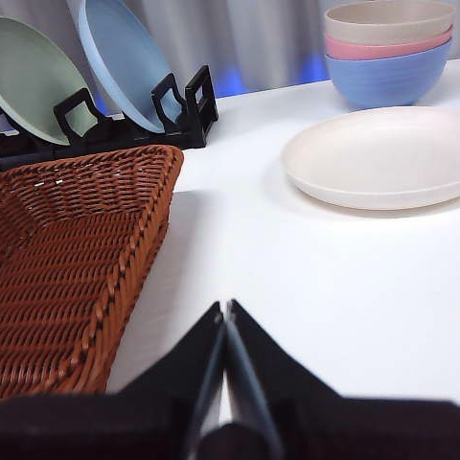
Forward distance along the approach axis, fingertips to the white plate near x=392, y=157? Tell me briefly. Around 335 mm to go.
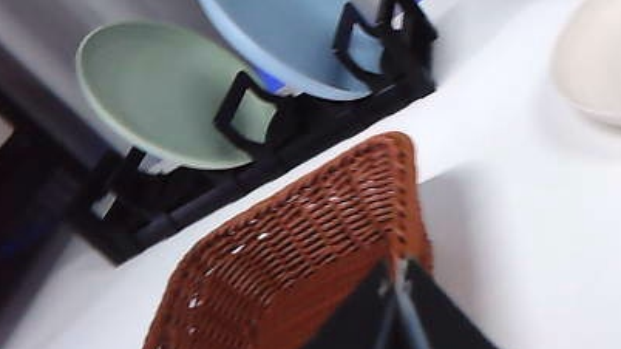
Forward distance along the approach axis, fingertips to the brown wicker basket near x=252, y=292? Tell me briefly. Around 319 mm to go.
